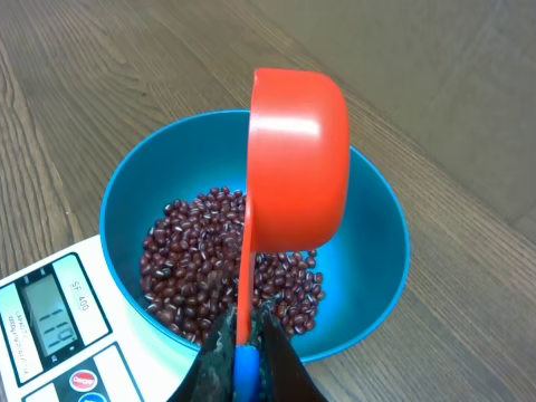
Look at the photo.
Q1. When packing items in order from the camera's right side to its left side, would the gripper be packed after the display?
A1. No

Q2. Which sideways direction, right or left, would not bring the gripper nearer to the display as the camera sees it?
A2. Right

